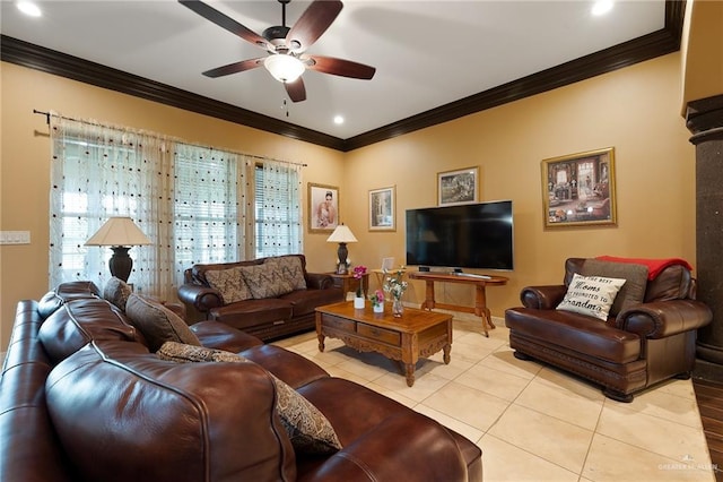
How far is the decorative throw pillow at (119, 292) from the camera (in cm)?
197.1
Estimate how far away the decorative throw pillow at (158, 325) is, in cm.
126.7
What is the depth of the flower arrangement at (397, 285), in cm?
274.0
